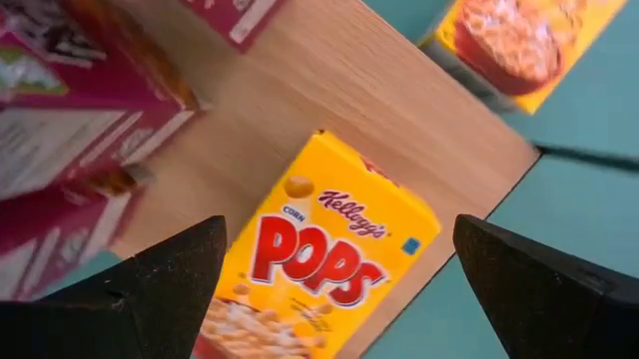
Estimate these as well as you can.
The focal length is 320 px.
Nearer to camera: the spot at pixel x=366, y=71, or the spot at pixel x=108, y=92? the spot at pixel x=108, y=92
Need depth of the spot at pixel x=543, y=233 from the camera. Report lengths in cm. 22.3 cm
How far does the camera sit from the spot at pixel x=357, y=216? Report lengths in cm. 13.9 cm
